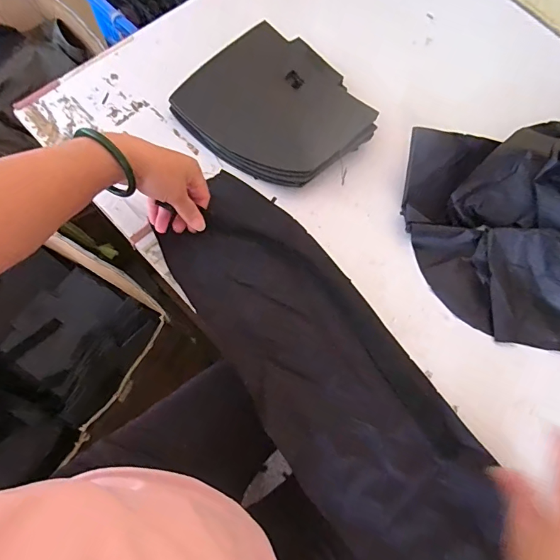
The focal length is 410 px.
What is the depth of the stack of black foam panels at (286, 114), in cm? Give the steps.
Edge pixels: (216, 55), (328, 167)
Real size ≈ 21.6 cm
Apparent size = sqrt((328 - 216)^2 + (167 - 55)^2) = 158 px
Distance = focal length * real size / apparent size = 410 * 21.6 / 158 = 56.1 cm
